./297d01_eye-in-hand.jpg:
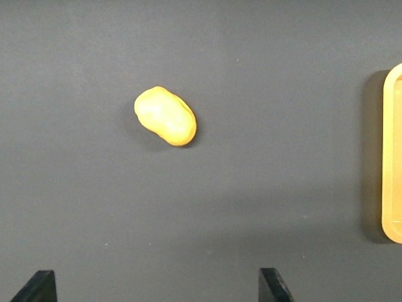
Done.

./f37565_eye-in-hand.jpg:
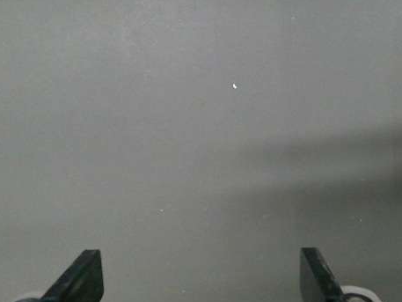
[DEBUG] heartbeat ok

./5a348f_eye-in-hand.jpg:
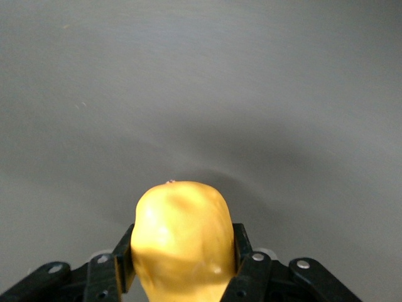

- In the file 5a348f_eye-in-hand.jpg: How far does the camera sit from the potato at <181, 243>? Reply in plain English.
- The camera is separated from the potato at <181, 243> by 0.123 m.
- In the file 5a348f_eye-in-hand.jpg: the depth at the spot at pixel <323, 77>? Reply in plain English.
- In camera coordinates, the spot at pixel <323, 77> has a depth of 0.172 m.
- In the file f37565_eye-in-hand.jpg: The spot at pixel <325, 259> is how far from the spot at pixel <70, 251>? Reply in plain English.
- As the crow flies, the spot at pixel <70, 251> to the spot at pixel <325, 259> is 0.404 m.
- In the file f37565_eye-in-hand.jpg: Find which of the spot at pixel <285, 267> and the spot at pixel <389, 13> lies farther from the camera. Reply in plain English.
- Checking the spot at pixel <285, 267> against the spot at pixel <389, 13>, the farther from the camera turns out to be the spot at pixel <285, 267>.
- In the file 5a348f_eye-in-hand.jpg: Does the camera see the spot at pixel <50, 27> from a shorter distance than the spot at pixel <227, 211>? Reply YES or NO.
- NO
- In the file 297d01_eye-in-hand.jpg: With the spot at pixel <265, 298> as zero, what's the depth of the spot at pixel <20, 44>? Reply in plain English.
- Compared with the spot at pixel <265, 298>, the spot at pixel <20, 44> is farther from the lens by 0.348 m.
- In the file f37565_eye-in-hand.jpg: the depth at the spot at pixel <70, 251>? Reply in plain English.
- Relative to the camera, the spot at pixel <70, 251> sits at a depth of 0.559 m.
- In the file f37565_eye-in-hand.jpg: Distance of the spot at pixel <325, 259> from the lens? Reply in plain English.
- The range from the camera to the spot at pixel <325, 259> is 0.525 m.
